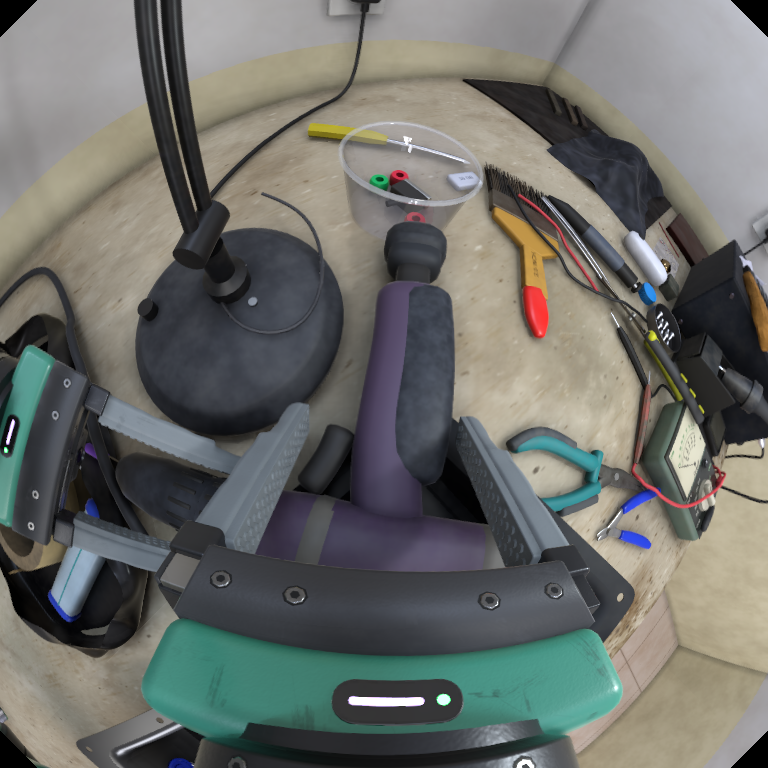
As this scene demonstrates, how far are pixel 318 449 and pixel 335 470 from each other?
1.4cm

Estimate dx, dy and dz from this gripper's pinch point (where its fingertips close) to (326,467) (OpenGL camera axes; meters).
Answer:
(-0.030, -0.022, 0.010)

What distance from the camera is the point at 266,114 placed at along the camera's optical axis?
0.279m

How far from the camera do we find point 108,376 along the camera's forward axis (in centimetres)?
18.8

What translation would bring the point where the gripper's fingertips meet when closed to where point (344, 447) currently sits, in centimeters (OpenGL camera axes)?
(-2.1, -1.2, 0.4)

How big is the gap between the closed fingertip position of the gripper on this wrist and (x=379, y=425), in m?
0.011

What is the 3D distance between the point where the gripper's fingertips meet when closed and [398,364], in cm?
3.3

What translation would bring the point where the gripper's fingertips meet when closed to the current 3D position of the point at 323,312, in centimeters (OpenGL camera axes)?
(-4.0, 6.9, -3.2)

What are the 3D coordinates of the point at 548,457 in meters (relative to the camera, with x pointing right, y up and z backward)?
(0.134, -0.060, -0.226)

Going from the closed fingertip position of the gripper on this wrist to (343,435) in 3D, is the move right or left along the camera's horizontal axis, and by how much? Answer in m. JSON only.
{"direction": "left", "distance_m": 0.022}

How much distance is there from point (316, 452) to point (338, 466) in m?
0.014

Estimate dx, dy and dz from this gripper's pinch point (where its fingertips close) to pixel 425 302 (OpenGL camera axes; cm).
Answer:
(2.5, 7.1, -1.4)

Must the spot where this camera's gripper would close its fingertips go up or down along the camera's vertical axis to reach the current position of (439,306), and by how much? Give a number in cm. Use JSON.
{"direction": "up", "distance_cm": 6.8}

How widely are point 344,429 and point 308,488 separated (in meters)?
0.037

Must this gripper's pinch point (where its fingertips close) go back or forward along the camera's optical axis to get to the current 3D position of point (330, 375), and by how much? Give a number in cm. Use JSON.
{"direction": "forward", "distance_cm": 4.9}

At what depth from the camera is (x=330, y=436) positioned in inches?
6.42

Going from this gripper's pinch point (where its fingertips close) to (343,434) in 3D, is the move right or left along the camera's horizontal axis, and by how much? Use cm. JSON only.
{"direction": "left", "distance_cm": 2.2}

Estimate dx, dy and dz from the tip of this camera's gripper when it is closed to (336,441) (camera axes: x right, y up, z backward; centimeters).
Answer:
(-2.5, -0.9, 0.5)

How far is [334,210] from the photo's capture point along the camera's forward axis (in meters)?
0.250

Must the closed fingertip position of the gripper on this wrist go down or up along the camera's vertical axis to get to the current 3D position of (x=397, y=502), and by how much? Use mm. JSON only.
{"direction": "down", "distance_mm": 35}
